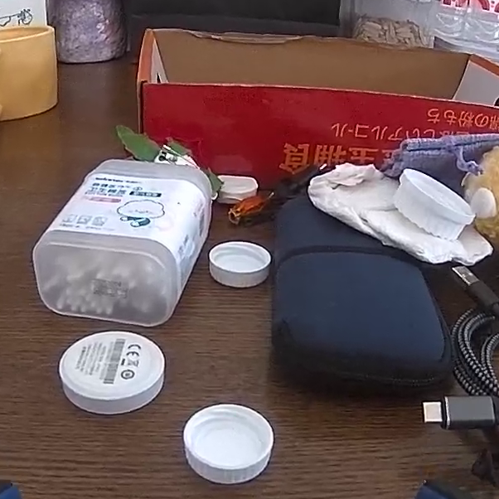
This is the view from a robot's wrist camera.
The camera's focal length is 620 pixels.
(1) In the camera's view, should the gripper head left or right to get from the small white bottle cap located at (228, 444) to the navy blue zip pouch?
Solution: Right
(2) If someone pokes the left side of the navy blue zip pouch from the camera's perspective, does it slide farther or closer with respect to the flat white round lid?
Solution: Farther
(3) For someone standing across from the camera and looking straight back at it, is the flat white round lid to the left or right of the small white bottle cap located at (228, 444)?
Solution: Right
(4) For which would a laser rangefinder at the camera measure a longer light flight time: the yellow ceramic mug or the small white bottle cap located at (228, 444)?
Solution: The yellow ceramic mug
(5) A puck slides from the yellow ceramic mug horizontally toward the left border of the image. Will it go over the image's central vertical line?
Solution: No
(6) Which way should the gripper drift, right or left, to bump into the yellow ceramic mug?
Solution: Left
